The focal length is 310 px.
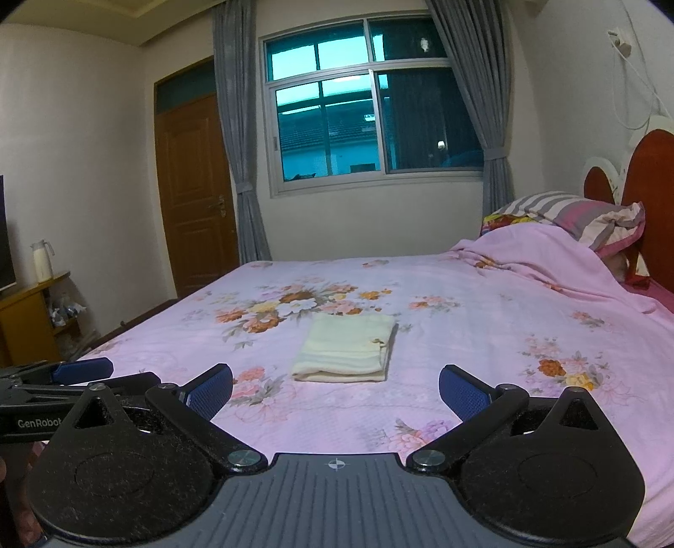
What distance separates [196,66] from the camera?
7.016 ft

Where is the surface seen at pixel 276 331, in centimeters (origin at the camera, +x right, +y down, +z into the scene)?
(-16.3, 10.7, 83.0)

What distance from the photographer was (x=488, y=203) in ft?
6.286

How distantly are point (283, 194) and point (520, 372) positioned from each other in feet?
7.146

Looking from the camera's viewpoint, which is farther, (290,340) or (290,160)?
(290,160)

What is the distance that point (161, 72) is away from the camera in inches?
86.78

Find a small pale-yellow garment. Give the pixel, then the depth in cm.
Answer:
(350, 348), 66.3 cm

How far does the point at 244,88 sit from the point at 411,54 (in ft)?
4.337

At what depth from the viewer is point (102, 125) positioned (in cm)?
190.4

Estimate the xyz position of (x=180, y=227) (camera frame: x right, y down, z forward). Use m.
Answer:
(-1.456, -0.600, 2.641)

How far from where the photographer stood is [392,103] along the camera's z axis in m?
2.008

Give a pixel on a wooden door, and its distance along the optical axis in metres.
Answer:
[192, 198], 2.525 metres

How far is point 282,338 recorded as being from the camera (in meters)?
0.785

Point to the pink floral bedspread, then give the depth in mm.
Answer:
(506, 321), 711 mm

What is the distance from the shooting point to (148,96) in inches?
90.81

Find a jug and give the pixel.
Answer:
(42, 261)

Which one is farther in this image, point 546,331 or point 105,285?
point 105,285

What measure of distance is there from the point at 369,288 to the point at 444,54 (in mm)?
2039

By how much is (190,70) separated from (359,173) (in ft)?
6.424

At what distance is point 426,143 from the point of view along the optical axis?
203.7 cm

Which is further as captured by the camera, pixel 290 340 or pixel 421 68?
pixel 421 68
